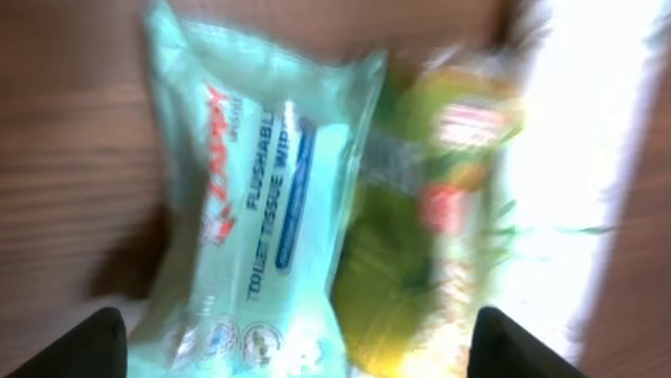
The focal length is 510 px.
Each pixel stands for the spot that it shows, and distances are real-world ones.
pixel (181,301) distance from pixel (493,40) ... 15 cm.
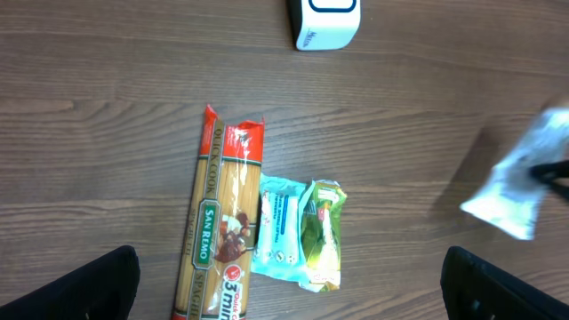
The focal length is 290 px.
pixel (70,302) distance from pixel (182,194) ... 31 cm.
